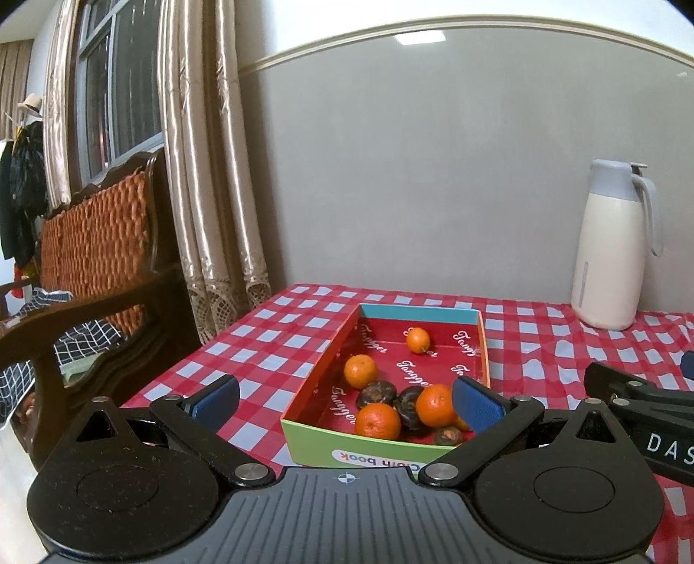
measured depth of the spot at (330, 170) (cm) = 64
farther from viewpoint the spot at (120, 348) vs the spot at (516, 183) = spot at (120, 348)
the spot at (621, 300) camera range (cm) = 37
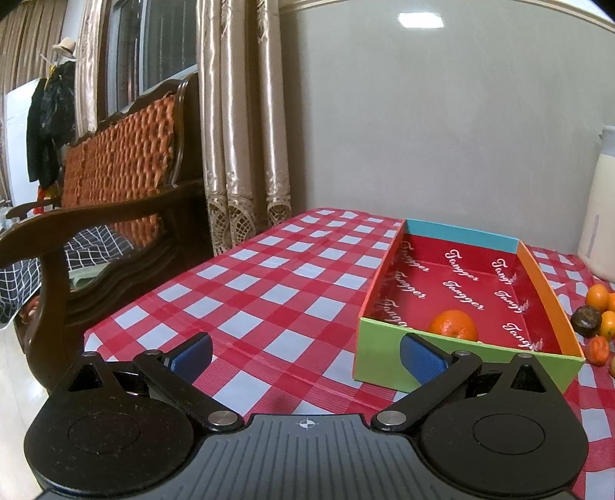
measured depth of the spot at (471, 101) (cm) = 43
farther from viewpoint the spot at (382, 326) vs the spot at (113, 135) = spot at (113, 135)
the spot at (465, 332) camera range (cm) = 18
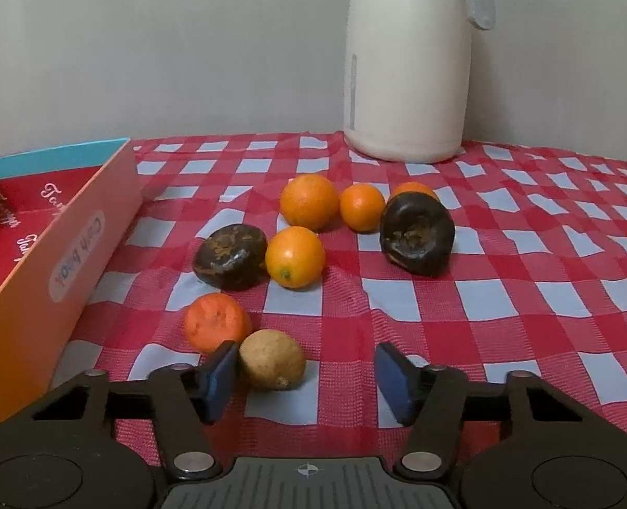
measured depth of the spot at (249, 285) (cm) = 21
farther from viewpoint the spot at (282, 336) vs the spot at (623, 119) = spot at (623, 119)
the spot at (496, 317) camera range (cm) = 19
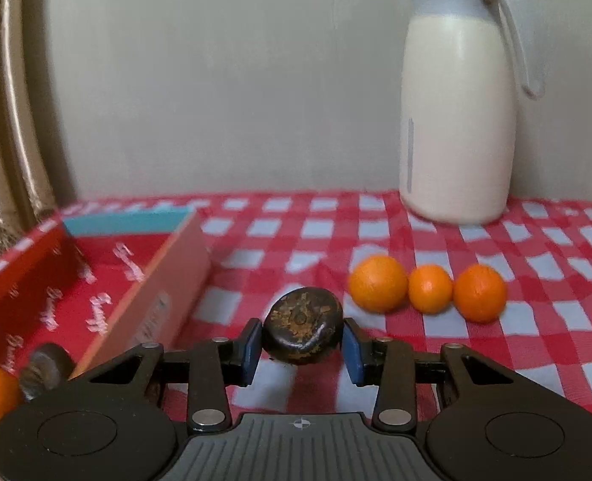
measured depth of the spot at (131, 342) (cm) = 14
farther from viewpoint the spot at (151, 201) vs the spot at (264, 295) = spot at (151, 201)
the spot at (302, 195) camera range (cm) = 40
